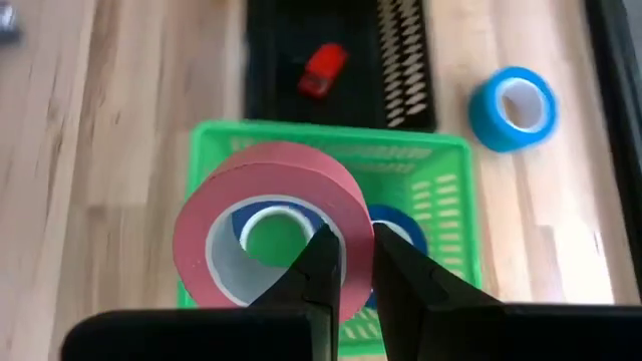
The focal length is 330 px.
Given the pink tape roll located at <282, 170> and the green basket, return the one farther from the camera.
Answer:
the green basket
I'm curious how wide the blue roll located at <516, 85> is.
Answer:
6 centimetres
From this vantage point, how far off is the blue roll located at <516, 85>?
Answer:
25 centimetres
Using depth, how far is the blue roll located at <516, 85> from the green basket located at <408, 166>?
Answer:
12 centimetres
